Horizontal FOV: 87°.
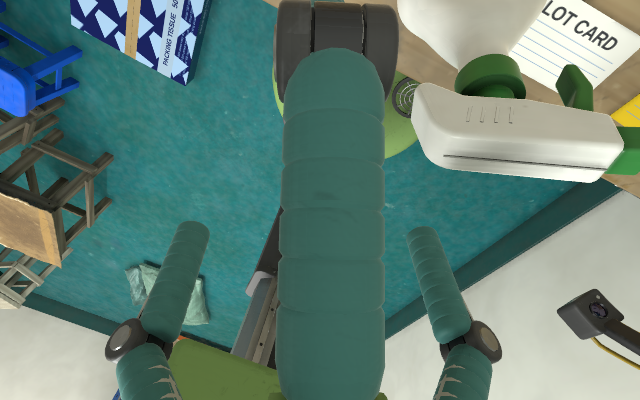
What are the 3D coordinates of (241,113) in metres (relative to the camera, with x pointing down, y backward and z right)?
(-0.369, -1.439, -0.335)

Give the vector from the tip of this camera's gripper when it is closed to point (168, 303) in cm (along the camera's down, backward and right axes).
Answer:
(4.3, 1.6, -4.9)

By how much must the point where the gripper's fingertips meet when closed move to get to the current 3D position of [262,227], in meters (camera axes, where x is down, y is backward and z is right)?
(0.166, -1.812, -0.328)

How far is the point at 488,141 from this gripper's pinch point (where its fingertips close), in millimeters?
80

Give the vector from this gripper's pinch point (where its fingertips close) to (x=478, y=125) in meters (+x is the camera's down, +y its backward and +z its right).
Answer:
(-0.026, -0.020, 0.074)

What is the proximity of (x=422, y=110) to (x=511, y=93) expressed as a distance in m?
0.045

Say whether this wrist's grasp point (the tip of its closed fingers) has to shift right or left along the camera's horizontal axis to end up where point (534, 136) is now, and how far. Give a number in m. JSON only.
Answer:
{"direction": "right", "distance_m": 0.094}

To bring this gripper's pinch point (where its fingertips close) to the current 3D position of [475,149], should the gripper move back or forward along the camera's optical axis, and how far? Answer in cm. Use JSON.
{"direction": "forward", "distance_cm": 2.2}

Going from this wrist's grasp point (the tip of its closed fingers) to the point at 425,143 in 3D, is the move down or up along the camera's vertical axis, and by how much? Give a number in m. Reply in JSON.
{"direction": "up", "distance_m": 0.021}

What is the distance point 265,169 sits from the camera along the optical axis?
163.2 cm

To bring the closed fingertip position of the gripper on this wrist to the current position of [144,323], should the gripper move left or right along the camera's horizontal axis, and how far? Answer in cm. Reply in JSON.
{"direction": "left", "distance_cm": 5.4}

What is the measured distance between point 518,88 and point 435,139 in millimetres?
53

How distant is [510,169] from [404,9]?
0.160m

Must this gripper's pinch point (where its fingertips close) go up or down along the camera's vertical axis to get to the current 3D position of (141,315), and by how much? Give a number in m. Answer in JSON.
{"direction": "down", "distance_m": 0.047}

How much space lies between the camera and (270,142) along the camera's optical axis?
151.4 centimetres

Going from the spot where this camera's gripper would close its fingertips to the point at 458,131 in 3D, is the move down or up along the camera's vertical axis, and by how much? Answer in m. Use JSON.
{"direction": "up", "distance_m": 0.023}

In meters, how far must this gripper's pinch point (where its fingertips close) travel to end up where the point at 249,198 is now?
1.706

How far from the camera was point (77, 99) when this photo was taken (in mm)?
1561

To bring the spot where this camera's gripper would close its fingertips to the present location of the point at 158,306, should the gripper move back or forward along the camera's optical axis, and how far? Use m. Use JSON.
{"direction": "back", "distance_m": 0.018}

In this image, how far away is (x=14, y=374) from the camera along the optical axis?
294.8 cm
